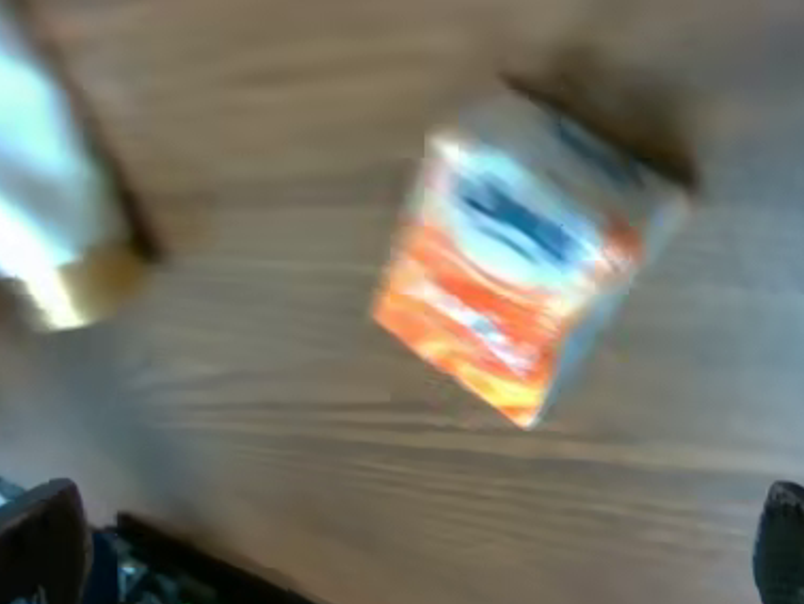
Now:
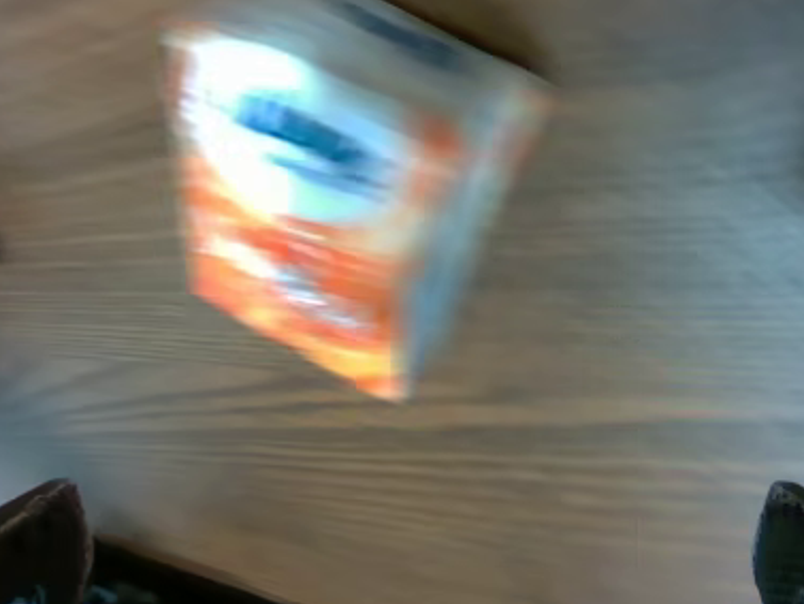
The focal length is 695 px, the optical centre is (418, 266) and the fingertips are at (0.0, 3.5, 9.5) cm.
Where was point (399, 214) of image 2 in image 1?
[576, 284]
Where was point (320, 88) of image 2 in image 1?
[541, 190]
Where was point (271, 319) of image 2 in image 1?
[444, 351]
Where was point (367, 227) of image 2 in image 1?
[552, 290]
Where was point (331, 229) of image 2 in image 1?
[522, 289]
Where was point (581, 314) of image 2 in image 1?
[687, 374]
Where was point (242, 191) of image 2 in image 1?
[454, 252]
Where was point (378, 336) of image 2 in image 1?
[534, 374]
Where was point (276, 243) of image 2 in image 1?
[472, 294]
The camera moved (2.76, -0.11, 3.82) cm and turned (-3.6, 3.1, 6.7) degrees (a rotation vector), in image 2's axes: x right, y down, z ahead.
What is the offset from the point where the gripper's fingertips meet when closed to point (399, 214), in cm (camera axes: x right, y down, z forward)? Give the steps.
Match in image 1: (576, 284)
Lens distortion: small
With the camera's turn undone = (576, 284) rotated by (3.6, -3.1, -6.7) degrees = (536, 224)
Shift in x = 536 − 399 = 137 px
Pixels from centre = 536 − 418 = 118 px
Depth = (focal length × move right − pixels from centre × move ahead) ÷ shift = (695 × 2.76 − 118 × 3.82) ÷ 137 = (1918.2 − 450.76) ÷ 137 = 1467.44 ÷ 137 = 10.7 cm
Right of the camera = (x − centre x) × depth ÷ focal length = (399 − 418) × 10.7 ÷ 695 = -0.3 cm
Down from the camera = (y − centre y) × depth ÷ focal length = (214 − 266) × 10.7 ÷ 695 = -0.8 cm
From the fingertips = (right, down, depth) − fingertips = (-0.3, -0.8, 10.7) − (0.0, 3.5, 9.5) = (-0.3, -4.3, 1.2) cm
Between the fingers? no
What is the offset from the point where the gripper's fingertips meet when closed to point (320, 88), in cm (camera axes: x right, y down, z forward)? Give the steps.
Match in image 1: (541, 190)
Lens distortion: small
With the camera's turn undone = (541, 190) rotated by (3.6, -3.1, -6.7) degrees = (491, 135)
Shift in x = 491 − 320 = 171 px
Pixels from centre = 491 − 418 = 73 px
Depth = (focal length × move right − pixels from centre × move ahead) ÷ shift = (695 × 2.76 − 73 × 3.82) ÷ 171 = (1918.2 − 278.86) ÷ 171 = 1639.34 ÷ 171 = 9.6 cm
Right of the camera = (x − centre x) × depth ÷ focal length = (320 − 418) × 9.6 ÷ 695 = -1.4 cm
Down from the camera = (y − centre y) × depth ÷ focal length = (88 − 266) × 9.6 ÷ 695 = -2.5 cm
From the fingertips = (right, down, depth) − fingertips = (-1.4, -2.5, 9.6) − (0.0, 3.5, 9.5) = (-1.4, -6.0, 0.1) cm
Between the fingers? no
